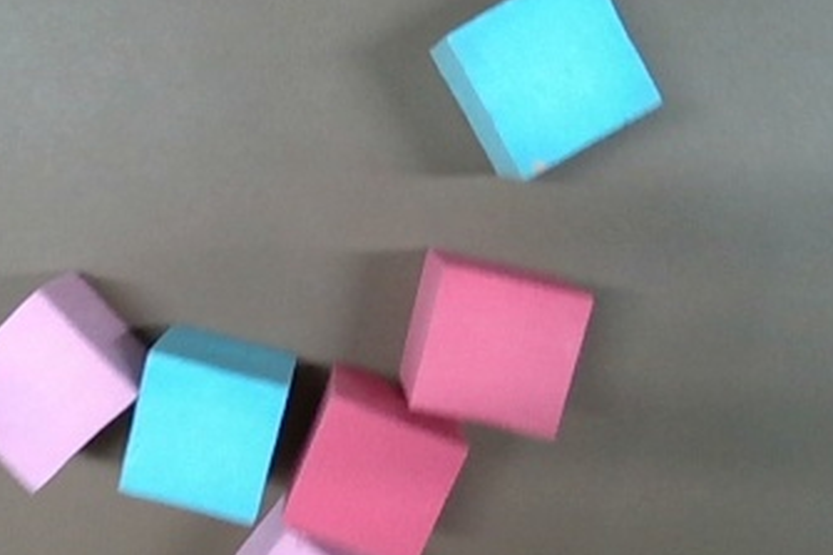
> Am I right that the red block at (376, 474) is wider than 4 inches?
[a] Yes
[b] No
b
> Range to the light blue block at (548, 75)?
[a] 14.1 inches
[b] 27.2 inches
a
